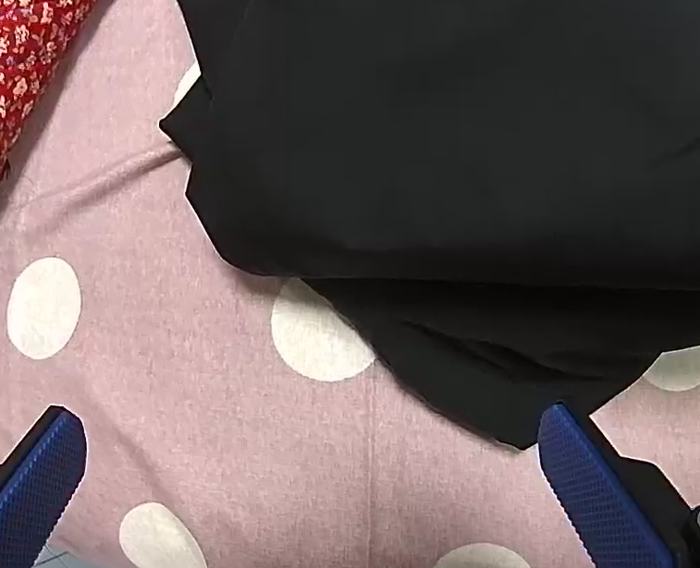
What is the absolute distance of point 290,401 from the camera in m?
0.327

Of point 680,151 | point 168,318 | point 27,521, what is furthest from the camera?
point 168,318

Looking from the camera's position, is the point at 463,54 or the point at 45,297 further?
the point at 45,297

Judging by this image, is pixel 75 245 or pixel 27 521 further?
pixel 75 245

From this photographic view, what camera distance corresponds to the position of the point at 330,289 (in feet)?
1.003

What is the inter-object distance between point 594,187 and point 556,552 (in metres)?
0.216

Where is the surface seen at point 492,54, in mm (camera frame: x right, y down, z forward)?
(62, -97, 224)

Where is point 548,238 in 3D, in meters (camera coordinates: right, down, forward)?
(0.079, -0.017, 0.217)

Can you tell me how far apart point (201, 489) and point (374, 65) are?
10.38 inches

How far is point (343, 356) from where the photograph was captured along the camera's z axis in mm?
323

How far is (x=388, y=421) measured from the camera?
0.315 m

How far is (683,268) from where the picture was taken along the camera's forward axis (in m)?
0.199

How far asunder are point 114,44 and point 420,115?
26.8 cm

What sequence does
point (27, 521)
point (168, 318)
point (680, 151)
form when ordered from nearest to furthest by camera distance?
point (27, 521)
point (680, 151)
point (168, 318)

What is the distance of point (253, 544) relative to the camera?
12.52 inches

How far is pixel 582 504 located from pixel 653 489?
1.8 centimetres

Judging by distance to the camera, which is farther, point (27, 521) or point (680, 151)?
point (680, 151)

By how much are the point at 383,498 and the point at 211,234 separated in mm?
182

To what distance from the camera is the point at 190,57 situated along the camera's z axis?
1.188 ft

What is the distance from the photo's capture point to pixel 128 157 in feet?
1.180

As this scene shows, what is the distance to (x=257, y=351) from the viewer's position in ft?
1.098

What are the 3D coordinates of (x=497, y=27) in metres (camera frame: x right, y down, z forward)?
(0.065, -0.109, 0.222)

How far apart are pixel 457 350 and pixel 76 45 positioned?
0.358 metres
